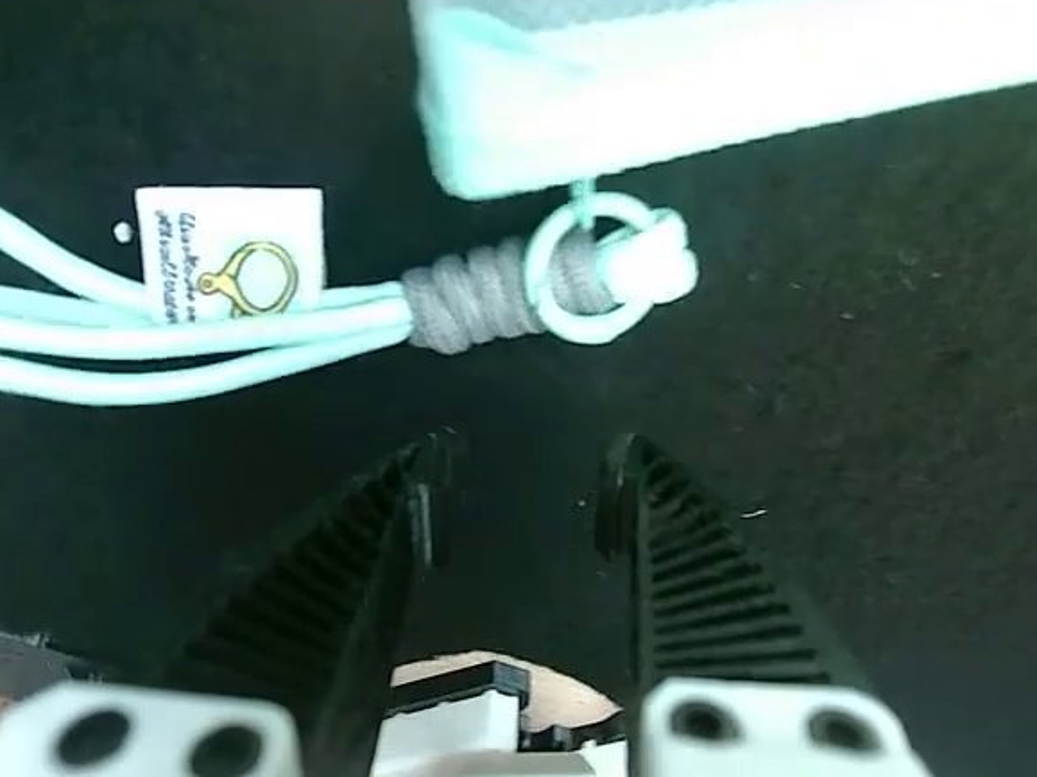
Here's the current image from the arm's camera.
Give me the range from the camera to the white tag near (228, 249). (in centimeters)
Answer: 13.9 centimeters.
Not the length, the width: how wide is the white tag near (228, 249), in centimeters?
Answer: 3.1 centimeters.
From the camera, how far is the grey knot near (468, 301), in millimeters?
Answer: 137 millimeters.
